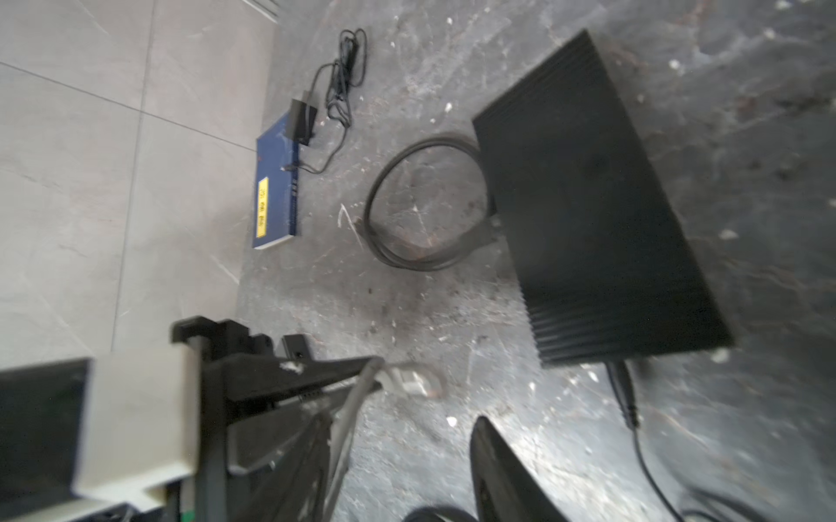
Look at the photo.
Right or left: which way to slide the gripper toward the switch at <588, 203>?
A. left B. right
B.
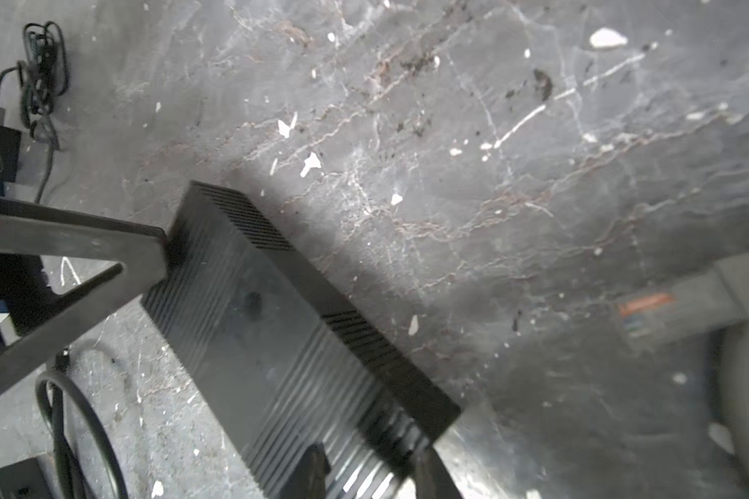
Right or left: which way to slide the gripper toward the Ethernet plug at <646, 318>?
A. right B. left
A.
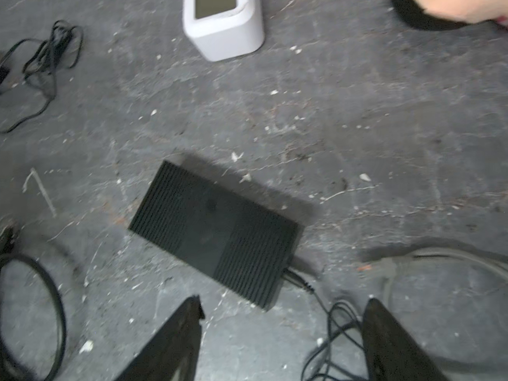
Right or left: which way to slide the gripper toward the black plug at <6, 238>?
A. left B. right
A.
